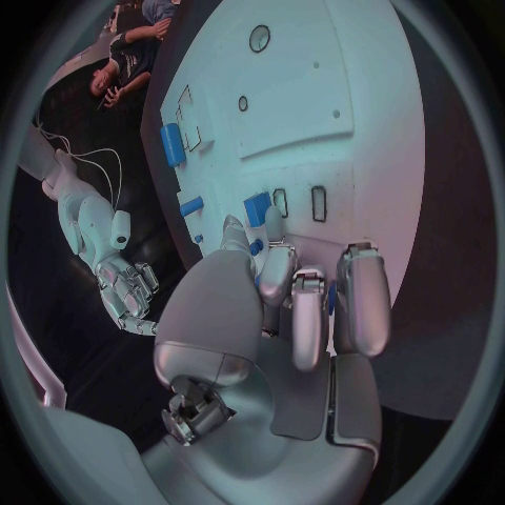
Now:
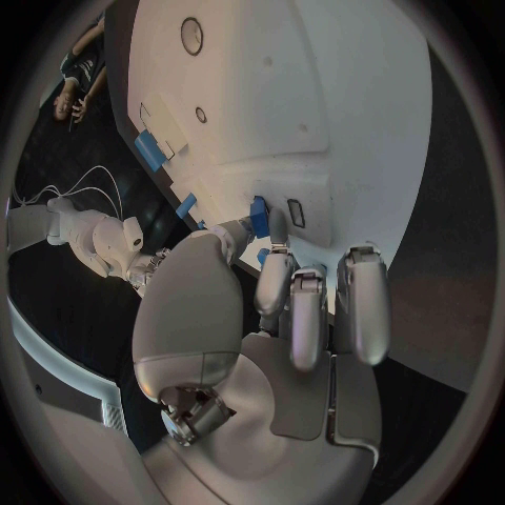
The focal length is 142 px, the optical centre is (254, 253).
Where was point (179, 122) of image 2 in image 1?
[214, 116]
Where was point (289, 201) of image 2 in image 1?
[314, 189]
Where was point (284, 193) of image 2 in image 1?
[310, 179]
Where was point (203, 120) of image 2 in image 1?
[244, 108]
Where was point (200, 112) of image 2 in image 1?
[243, 100]
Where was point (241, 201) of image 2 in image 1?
hidden
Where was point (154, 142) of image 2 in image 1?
[178, 136]
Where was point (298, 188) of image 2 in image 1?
[325, 172]
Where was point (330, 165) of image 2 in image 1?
[354, 151]
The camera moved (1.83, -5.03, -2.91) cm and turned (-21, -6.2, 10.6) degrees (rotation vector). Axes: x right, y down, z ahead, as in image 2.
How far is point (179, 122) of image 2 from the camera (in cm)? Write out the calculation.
In image 1: (214, 116)
Lens distortion: too large to triangulate
Depth ≈ 12.0 cm
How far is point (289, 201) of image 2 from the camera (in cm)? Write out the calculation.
In image 1: (314, 189)
Lens distortion: too large to triangulate
Depth ≈ 10.3 cm
